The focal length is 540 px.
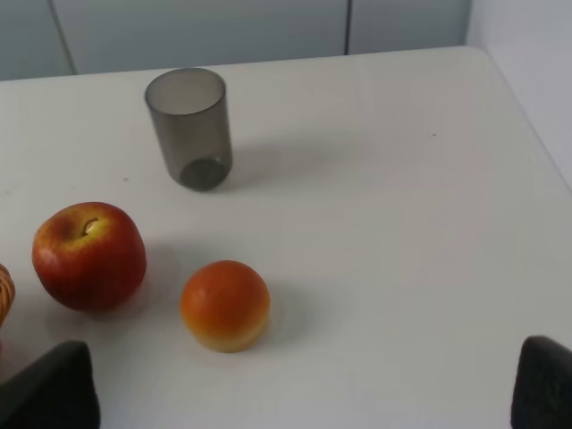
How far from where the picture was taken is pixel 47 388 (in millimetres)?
98

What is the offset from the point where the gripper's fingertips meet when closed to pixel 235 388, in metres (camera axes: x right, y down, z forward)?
(-0.039, 0.089, 0.262)

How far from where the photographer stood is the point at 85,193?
513mm

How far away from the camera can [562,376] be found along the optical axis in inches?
3.88

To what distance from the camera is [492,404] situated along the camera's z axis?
36.9 centimetres

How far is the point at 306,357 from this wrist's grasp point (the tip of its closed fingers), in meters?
0.284

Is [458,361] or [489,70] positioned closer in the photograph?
[458,361]

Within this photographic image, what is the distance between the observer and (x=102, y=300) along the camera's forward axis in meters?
0.401

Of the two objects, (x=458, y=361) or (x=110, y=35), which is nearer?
(x=458, y=361)

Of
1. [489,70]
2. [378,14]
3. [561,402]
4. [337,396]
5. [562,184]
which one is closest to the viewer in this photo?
[561,402]

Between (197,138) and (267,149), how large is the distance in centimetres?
10.5

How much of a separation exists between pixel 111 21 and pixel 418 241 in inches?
19.66

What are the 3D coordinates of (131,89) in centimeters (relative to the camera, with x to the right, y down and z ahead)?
(-17.5, -14.7, 62.1)

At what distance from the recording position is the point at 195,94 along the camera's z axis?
0.491 meters

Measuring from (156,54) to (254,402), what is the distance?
533 millimetres

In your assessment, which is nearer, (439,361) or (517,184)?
(439,361)

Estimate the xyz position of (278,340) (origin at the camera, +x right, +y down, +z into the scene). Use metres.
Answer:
(-0.004, 0.092, 0.405)

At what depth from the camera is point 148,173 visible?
1.733 ft

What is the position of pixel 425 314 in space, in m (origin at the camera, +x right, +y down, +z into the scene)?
(0.109, 0.074, 0.417)

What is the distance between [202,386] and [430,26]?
1.901 feet

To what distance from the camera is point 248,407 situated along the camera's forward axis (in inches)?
14.64

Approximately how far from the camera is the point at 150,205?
500 millimetres

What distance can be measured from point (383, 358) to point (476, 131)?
0.280 m

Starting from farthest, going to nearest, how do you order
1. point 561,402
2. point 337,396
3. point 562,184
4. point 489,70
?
point 489,70 → point 562,184 → point 337,396 → point 561,402

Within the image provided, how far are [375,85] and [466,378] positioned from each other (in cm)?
35.3

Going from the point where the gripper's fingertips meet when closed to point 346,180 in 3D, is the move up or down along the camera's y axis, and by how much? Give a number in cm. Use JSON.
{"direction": "up", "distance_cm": 6.7}

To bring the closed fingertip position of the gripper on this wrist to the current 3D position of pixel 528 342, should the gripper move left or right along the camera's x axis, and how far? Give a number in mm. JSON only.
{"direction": "right", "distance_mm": 46}
